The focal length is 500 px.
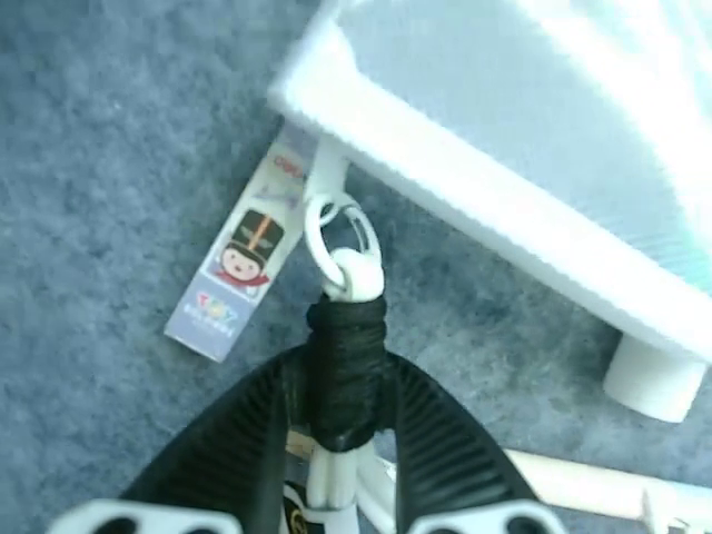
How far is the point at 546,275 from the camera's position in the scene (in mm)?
97

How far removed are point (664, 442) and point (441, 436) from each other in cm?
9.0

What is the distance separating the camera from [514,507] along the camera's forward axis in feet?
0.253

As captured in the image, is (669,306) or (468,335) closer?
(669,306)

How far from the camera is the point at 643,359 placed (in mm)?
125

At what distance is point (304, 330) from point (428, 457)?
5.7cm

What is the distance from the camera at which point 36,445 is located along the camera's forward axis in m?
0.142

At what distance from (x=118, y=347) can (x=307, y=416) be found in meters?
0.060

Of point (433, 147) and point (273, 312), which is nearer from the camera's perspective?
point (433, 147)

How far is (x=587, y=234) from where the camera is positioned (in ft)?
0.305

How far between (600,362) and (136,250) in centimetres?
12.9

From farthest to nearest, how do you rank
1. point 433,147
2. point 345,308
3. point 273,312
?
1. point 273,312
2. point 345,308
3. point 433,147

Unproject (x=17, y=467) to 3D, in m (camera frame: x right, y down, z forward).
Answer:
(-0.101, 0.057, 0.143)

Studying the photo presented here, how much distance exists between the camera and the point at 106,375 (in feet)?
0.453

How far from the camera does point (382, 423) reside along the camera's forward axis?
0.112 m

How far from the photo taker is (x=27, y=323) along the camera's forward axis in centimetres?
13.4

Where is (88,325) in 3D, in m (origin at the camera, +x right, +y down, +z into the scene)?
(-0.075, 0.015, 0.135)

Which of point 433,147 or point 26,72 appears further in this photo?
point 26,72

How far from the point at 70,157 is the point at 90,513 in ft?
0.294

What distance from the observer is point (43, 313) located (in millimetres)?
134

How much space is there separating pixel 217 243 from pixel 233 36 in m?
0.049

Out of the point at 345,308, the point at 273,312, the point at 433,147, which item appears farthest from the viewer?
the point at 273,312

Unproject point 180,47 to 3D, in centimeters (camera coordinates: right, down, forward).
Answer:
(-4.4, -5.2, 11.9)
